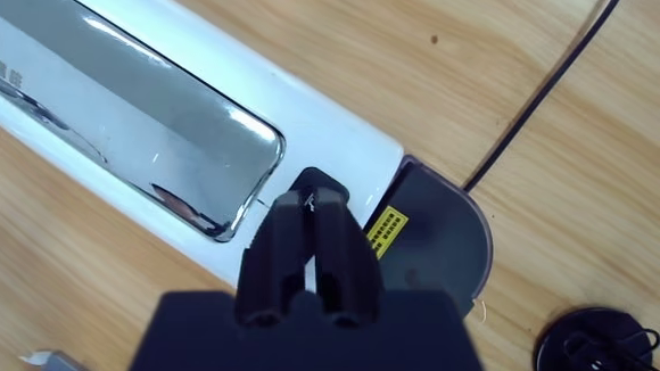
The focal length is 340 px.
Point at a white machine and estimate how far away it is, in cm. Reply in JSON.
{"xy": [180, 126], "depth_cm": 12.6}
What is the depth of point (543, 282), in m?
0.33
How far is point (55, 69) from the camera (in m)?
0.13
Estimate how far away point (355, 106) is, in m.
0.33
